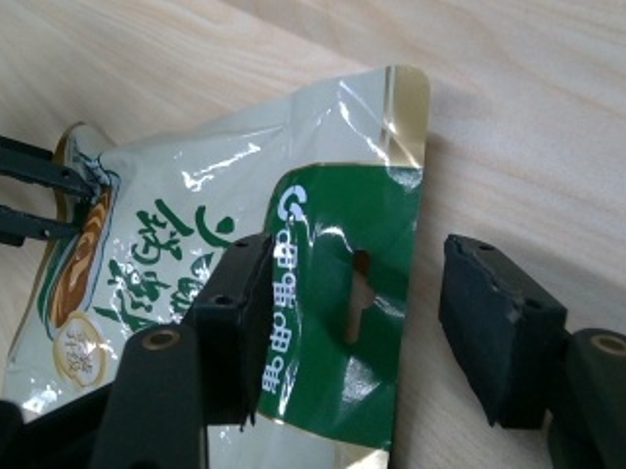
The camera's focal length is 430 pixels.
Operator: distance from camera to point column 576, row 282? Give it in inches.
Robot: 4.1 inches
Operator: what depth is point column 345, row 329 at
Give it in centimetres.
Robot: 11.7 centimetres
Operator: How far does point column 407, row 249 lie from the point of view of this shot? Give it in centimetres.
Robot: 10.8 centimetres
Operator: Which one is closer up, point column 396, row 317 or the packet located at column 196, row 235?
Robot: Point column 396, row 317
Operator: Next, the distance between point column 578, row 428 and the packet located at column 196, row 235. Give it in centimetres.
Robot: 12.0 centimetres
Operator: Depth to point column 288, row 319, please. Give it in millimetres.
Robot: 119 millimetres
